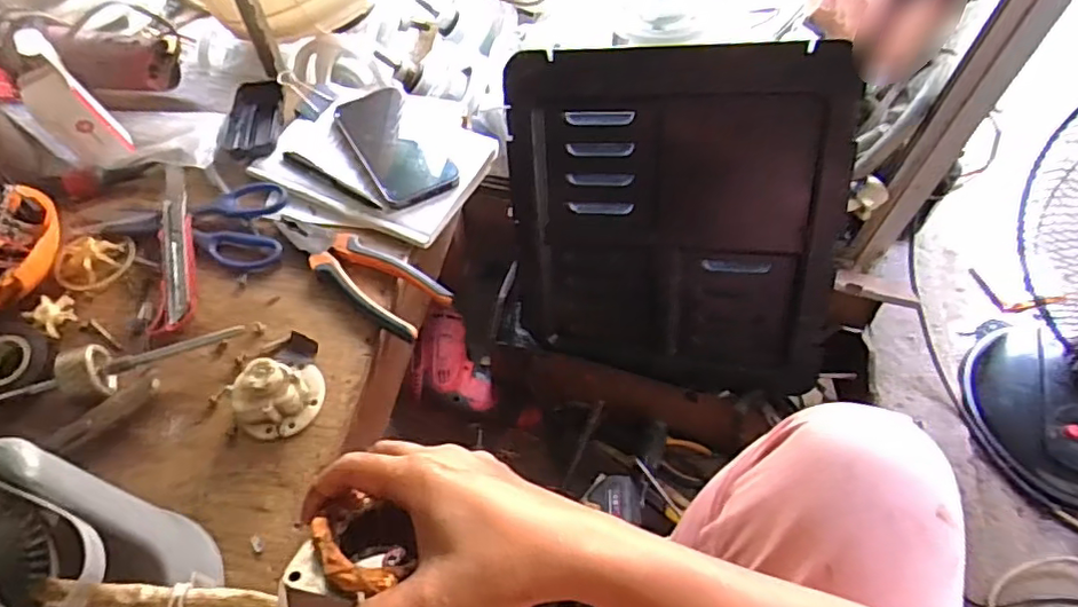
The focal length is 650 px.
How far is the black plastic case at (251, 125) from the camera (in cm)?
70.1
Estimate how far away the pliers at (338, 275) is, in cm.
59.8
